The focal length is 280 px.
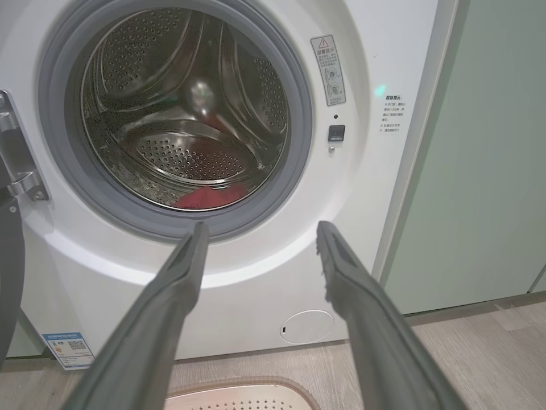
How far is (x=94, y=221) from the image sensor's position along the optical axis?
39.6 cm

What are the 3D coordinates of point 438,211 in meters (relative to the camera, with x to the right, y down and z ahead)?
(0.274, 0.011, 0.463)

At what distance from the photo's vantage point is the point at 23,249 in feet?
1.106

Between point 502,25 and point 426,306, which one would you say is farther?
point 426,306

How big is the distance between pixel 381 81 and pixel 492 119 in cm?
19.5

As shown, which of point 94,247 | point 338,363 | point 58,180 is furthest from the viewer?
point 338,363

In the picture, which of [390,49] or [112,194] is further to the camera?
[112,194]

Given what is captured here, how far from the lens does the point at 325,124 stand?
369mm

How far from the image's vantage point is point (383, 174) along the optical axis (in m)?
0.400

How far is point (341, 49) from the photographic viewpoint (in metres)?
0.321

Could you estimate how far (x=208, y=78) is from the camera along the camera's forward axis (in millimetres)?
619

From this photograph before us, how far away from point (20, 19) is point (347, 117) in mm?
377

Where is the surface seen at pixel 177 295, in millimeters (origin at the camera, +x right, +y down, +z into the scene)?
(-28, 26, 82)

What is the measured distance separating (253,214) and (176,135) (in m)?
0.356

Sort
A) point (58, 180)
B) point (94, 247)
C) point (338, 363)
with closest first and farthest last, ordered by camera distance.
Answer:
point (58, 180)
point (94, 247)
point (338, 363)

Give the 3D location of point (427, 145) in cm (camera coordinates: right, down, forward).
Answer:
(22.0, -8.5, 39.5)

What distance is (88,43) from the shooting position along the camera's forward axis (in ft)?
0.943

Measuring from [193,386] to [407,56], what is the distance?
0.525m

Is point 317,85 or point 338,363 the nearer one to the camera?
point 317,85

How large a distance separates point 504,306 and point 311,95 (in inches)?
30.91

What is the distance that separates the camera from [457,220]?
481 millimetres

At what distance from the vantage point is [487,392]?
1.785 ft

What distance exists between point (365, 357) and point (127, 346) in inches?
2.14
